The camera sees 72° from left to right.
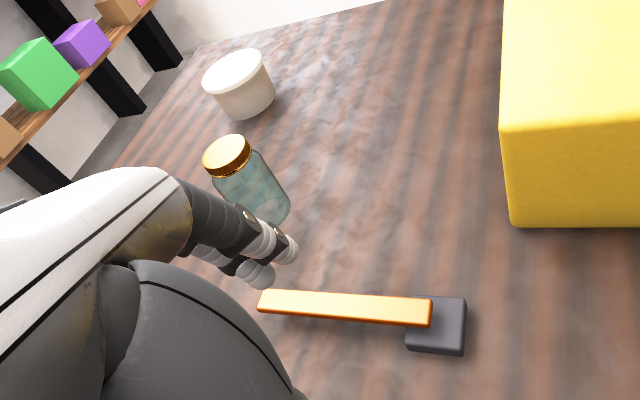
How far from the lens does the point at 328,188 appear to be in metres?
0.586

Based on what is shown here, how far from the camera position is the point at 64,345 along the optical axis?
6.2cm

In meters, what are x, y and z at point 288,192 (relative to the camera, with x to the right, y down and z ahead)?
(-0.043, -0.010, 0.611)

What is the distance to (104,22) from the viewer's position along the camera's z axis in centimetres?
236.0

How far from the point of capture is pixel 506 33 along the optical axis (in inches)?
16.78

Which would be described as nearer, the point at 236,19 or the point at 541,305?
the point at 541,305

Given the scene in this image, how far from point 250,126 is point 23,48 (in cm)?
154.4

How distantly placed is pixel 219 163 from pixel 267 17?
251.5 centimetres

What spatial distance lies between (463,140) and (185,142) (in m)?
0.495

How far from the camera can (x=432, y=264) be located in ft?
1.492

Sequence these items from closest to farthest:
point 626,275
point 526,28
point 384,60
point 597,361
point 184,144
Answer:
point 597,361 → point 626,275 → point 526,28 → point 384,60 → point 184,144

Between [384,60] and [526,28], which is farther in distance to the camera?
[384,60]

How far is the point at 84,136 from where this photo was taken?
7.863 ft

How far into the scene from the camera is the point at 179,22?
2.966 metres

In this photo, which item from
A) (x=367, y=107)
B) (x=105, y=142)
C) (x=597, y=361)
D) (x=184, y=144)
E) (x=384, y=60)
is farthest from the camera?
(x=105, y=142)

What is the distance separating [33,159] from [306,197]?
1.867 m

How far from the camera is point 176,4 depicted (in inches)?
112.62

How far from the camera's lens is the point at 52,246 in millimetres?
72

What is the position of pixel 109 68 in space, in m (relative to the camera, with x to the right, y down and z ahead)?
(-1.104, -0.690, 2.330)

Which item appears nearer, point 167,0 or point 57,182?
point 57,182

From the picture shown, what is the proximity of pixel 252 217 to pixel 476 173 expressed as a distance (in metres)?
0.394

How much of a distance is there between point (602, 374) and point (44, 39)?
209.8 cm

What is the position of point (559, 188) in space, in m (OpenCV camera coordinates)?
(0.207, -0.010, 0.383)
